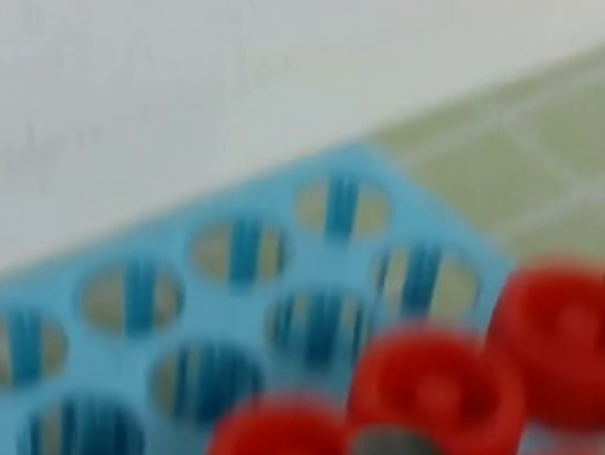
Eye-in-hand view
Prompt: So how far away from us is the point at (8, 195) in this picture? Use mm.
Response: 381

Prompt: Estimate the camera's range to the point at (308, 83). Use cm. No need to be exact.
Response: 43

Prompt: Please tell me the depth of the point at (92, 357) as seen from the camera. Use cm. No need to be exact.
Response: 31

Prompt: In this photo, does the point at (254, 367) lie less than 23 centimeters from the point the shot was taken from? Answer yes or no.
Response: No.

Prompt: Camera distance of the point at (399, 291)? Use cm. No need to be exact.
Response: 36

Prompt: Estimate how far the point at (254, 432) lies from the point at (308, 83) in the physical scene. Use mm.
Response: 214

